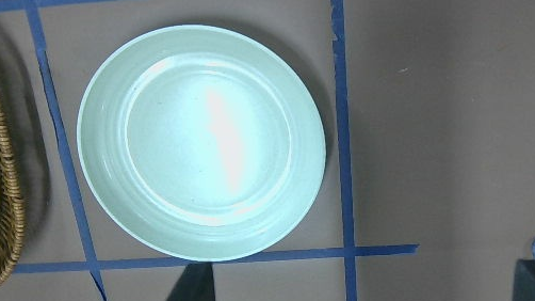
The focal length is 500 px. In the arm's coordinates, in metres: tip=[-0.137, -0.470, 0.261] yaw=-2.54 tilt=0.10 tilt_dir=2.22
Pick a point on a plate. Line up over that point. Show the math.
Plate: pixel (201, 143)
Where the gripper would land: (346, 102)
Gap right in the image: about -0.121 m
Gap up in the image: about -0.031 m
Image right, in the arm's axes = (cos(yaw), sin(yaw)) = (cos(-2.54), sin(-2.54)) = (-0.824, -0.566)
Image up, in the arm's axes = (-sin(yaw), cos(yaw)) = (0.566, -0.824)
Move = gap right * image right + gap up * image up = -0.121 * (-0.824, -0.566) + (-0.031) * (0.566, -0.824) = (0.082, 0.094) m
Goal = tip + move = (-0.137, -0.470) + (0.082, 0.094) = (-0.055, -0.376) m
Distance to move = sqrt(0.082^2 + 0.094^2) = 0.125 m
Lined up already (within 0.02 m)? 0.125 >= 0.02, so no
